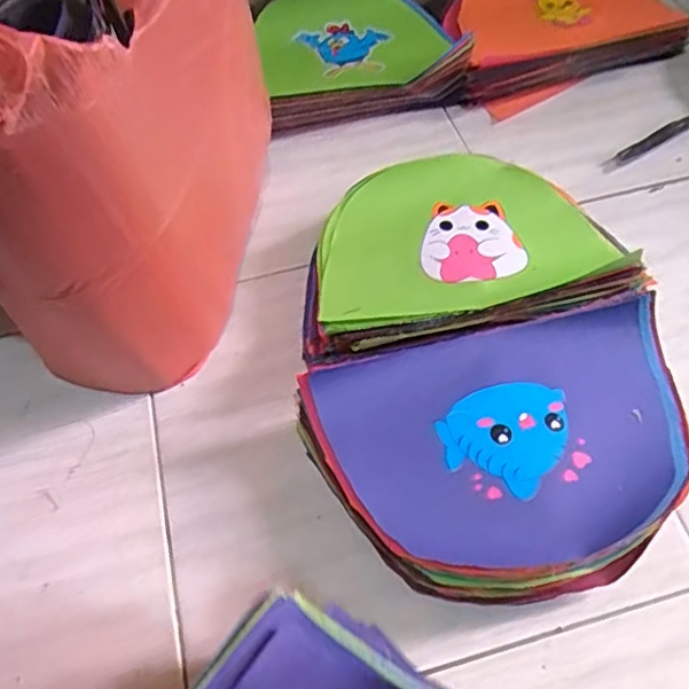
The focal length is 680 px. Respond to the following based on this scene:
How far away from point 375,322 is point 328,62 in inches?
16.93

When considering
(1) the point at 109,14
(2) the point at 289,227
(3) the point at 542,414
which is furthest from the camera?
(2) the point at 289,227

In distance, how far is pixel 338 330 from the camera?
590 mm

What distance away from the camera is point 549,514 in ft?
1.653

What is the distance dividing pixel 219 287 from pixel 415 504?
253 millimetres

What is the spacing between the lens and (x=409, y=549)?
0.498m

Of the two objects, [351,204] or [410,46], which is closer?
[351,204]

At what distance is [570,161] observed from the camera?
0.783 meters

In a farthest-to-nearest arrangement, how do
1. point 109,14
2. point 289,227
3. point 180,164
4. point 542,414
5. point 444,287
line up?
point 289,227, point 444,287, point 542,414, point 180,164, point 109,14

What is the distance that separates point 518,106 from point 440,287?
33.9 centimetres

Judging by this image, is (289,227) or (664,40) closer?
(289,227)

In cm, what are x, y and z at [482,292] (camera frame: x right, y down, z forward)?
(12.7, -4.8, 62.3)

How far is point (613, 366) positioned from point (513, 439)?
0.114 metres

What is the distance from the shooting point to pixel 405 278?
2.074 feet

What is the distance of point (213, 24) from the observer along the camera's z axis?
0.489m

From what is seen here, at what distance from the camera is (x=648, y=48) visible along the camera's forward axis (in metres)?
0.841

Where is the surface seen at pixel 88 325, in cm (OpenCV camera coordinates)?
(-18.7, -1.4, 49.6)

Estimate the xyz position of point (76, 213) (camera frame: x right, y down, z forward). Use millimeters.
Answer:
(-159, -77, 400)

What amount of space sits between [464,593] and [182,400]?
305 mm

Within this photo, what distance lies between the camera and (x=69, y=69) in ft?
1.108

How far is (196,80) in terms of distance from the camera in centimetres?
47.3

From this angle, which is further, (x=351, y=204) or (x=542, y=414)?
(x=351, y=204)

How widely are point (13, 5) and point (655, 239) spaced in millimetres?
605
